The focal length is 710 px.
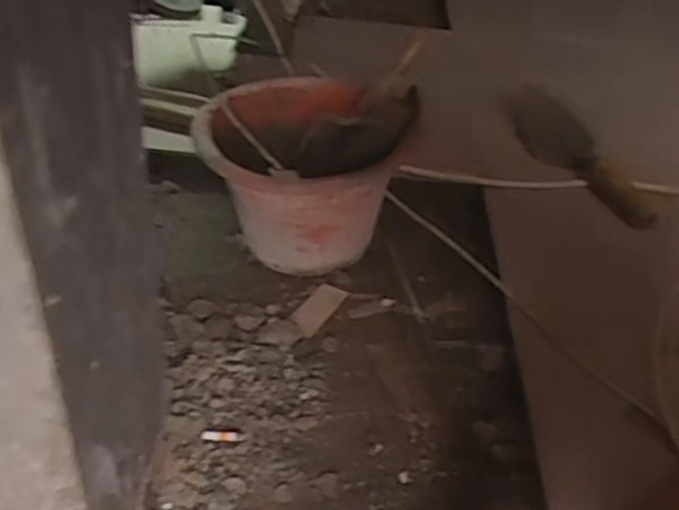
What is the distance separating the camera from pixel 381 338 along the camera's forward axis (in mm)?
757

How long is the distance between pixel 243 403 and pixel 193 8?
3.361ft

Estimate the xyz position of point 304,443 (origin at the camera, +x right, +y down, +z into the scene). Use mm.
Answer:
(-31, 168, 635)

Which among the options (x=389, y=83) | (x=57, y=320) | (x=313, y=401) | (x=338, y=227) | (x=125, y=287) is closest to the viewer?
(x=57, y=320)

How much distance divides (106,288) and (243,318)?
17.54 inches

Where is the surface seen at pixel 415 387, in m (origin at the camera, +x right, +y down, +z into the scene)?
(0.075, 0.131, 0.699)

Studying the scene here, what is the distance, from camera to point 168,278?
0.78m

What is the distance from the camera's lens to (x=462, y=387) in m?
0.71

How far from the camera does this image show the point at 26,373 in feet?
0.87

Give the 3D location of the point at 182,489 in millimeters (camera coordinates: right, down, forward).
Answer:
(-130, 195, 590)

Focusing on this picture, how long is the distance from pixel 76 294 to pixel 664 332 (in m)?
0.67

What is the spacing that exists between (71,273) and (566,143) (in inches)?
50.46

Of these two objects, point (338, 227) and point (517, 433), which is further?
point (338, 227)

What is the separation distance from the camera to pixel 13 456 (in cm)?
29.8

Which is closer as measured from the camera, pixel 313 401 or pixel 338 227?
pixel 313 401

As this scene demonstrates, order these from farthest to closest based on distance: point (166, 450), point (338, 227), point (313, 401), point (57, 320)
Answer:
point (338, 227)
point (313, 401)
point (166, 450)
point (57, 320)

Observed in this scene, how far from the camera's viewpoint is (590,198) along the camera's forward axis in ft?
3.08

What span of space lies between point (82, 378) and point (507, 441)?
463 mm

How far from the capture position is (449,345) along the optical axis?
29.86 inches

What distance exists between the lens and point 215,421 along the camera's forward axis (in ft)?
2.12

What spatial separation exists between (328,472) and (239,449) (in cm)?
8.2

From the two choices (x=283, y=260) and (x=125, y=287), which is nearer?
(x=125, y=287)

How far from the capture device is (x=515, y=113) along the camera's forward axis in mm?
1382
